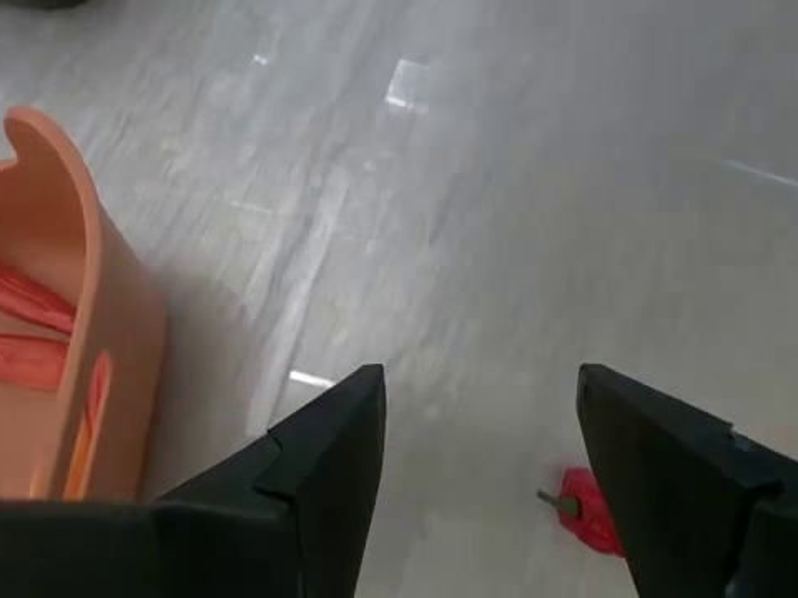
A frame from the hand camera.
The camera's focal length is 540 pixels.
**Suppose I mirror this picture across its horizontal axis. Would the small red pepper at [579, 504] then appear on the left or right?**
Right

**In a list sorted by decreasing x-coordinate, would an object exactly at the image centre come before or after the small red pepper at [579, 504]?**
After

